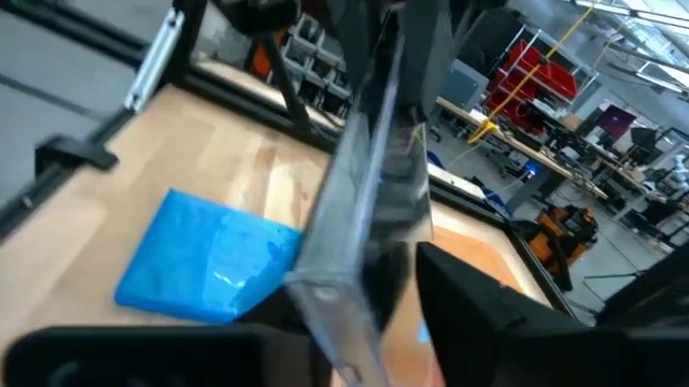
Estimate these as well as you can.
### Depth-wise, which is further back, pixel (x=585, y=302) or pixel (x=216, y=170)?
Farther: pixel (x=585, y=302)

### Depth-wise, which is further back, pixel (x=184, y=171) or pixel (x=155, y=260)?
Farther: pixel (x=184, y=171)

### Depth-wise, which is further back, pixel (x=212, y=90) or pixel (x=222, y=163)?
Farther: pixel (x=212, y=90)

